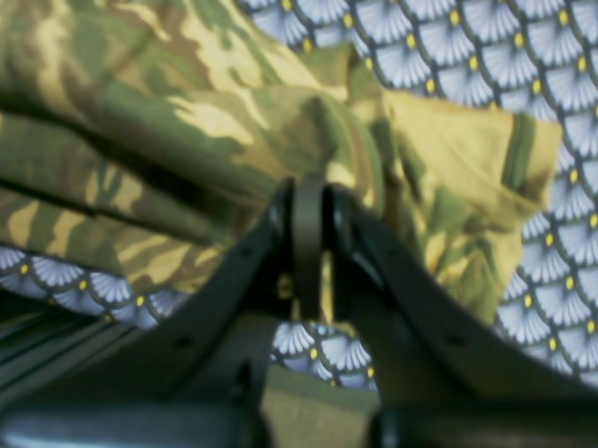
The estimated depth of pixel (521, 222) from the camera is 6.8 in.
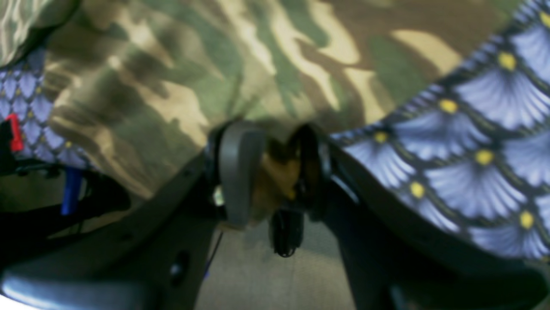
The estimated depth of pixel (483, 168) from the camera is 3.6 in.
